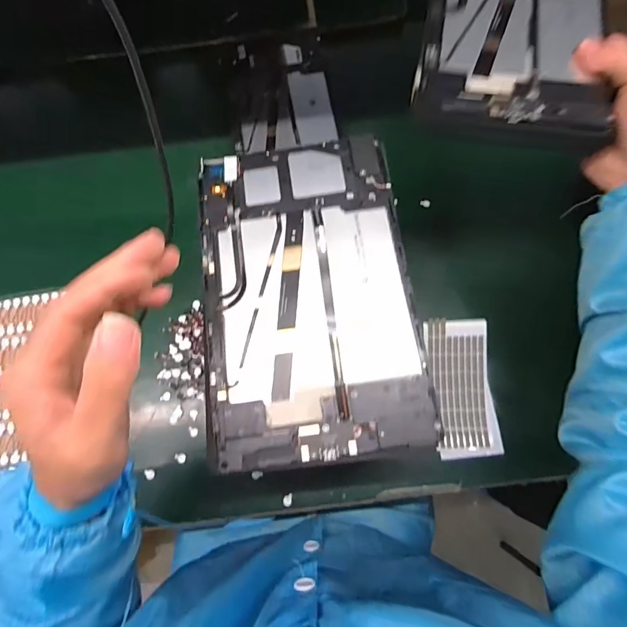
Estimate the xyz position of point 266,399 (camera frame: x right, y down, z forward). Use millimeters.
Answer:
(-31, 58, 265)

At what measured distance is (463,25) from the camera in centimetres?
34.7

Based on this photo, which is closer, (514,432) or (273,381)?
(273,381)

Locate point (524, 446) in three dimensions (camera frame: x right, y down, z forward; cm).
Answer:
(28.3, 17.9, 52.8)

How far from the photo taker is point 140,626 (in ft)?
0.953

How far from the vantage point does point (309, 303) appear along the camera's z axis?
0.284m

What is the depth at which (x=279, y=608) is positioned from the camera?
0.305m

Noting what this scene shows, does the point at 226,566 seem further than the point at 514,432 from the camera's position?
No

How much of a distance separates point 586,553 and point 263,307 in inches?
10.64

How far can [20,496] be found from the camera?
231mm

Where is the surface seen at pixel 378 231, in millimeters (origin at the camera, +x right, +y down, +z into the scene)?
(49, -62, 295)

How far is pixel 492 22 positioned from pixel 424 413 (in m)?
0.345

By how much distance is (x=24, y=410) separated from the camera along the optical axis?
187mm

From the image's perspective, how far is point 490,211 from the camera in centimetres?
56.4

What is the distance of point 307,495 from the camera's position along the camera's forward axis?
439 mm

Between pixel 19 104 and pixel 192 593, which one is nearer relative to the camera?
pixel 192 593

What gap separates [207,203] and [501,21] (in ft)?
0.995

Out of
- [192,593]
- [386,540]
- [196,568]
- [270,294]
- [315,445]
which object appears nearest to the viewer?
[315,445]

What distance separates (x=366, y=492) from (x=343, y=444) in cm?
21.5

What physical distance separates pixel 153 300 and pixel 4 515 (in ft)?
0.494

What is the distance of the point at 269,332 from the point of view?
27.8 centimetres

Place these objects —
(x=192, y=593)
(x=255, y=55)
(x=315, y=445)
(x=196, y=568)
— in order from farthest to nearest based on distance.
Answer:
(x=255, y=55) > (x=196, y=568) > (x=192, y=593) > (x=315, y=445)

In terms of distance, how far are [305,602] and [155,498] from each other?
0.215 m
